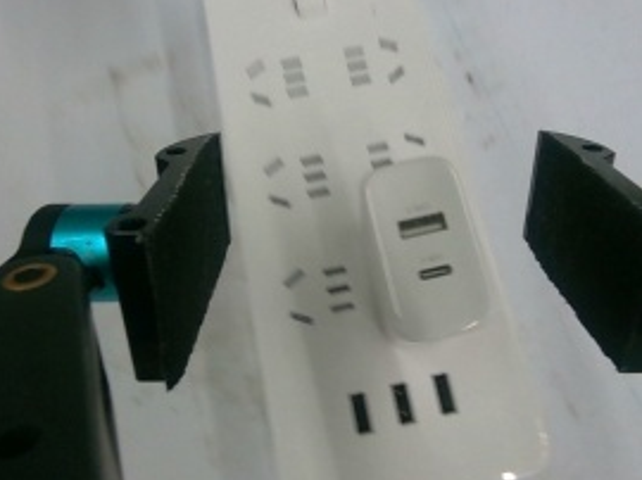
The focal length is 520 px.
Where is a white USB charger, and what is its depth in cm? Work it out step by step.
Location: (424, 255)
Edges: (406, 162), (444, 339)
Size in the image = sqrt((444 - 406)^2 + (339 - 162)^2) = 181 px
Real size ≈ 6.3 cm
Depth = focal length * real size / size in the image = 520 * 6.3 / 181 = 18.1 cm
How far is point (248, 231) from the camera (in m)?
0.183
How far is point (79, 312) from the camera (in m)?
0.067
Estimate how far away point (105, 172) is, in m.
0.222
